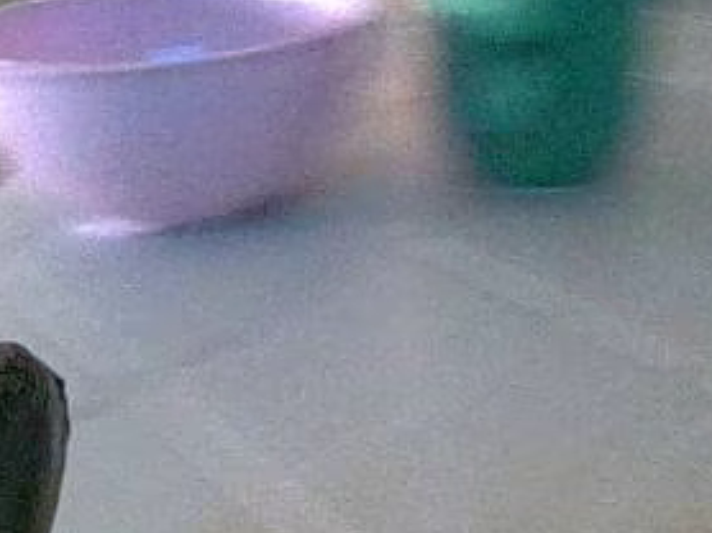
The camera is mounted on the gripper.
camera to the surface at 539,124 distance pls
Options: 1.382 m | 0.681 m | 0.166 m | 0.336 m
0.336 m
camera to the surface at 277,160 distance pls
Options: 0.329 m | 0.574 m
0.329 m
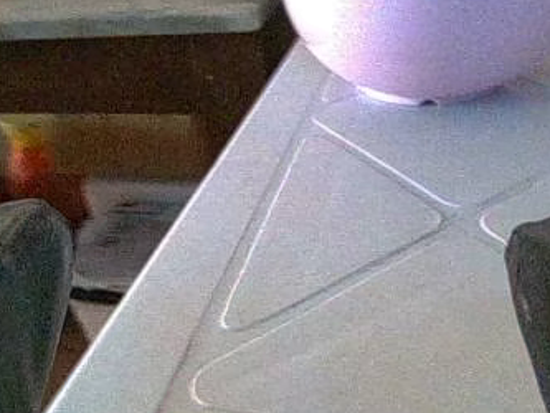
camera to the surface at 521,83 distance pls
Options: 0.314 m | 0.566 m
0.314 m
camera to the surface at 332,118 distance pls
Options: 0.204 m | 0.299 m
0.299 m
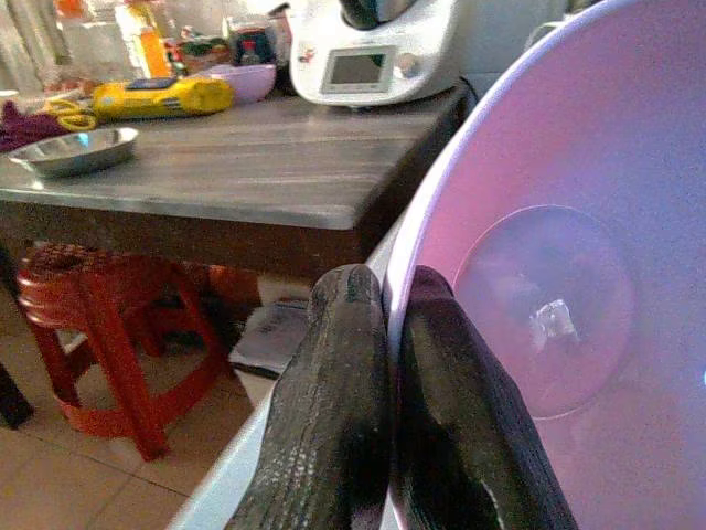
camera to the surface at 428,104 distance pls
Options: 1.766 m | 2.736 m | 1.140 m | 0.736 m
0.736 m
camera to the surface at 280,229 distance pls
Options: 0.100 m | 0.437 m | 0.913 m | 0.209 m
0.437 m
